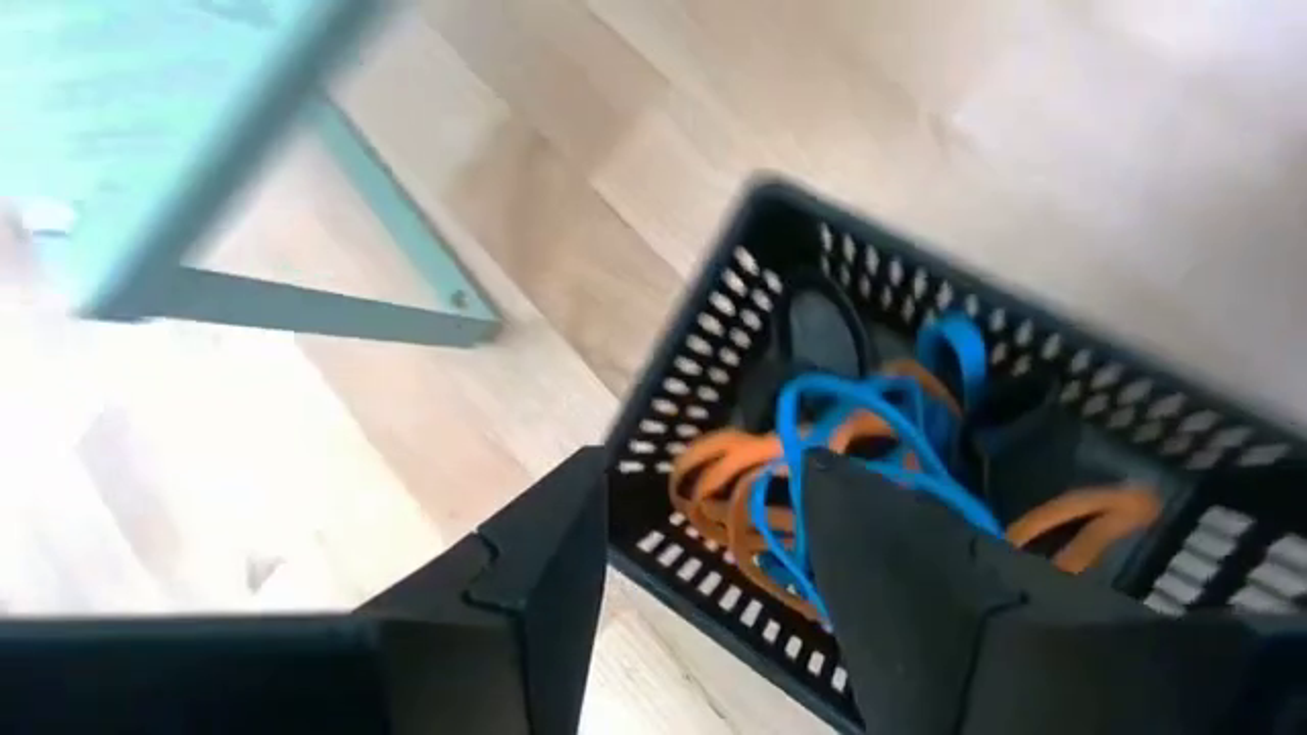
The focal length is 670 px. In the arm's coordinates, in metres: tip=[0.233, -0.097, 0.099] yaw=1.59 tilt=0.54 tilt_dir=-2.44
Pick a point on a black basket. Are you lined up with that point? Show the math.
Black basket: at (1218, 558)
Spot straight below the gripper: (785, 449)
Gap right in the image ≈ 0.103 m
Gap up in the image ≈ -0.026 m
Image right, in the arm's axes = (cos(yaw), sin(yaw)) = (cos(1.59), sin(1.59)) = (-0.019, 1.000)
Image up, in the arm's axes = (-sin(yaw), cos(yaw)) = (-1.000, -0.019)
Move = gap right × image right + gap up × image up = 0.103 × (-0.019, 1.000) + (-0.026) × (-1.000, -0.019) = (0.024, 0.103) m
Goal = tip + move = (0.233, -0.097) + (0.024, 0.103) = (0.257, 0.006) m
Length of the move = √(0.024² + 0.103²) = 0.106 m
Lined up (within 0.02 m)? 0.106 ≥ 0.02, so no
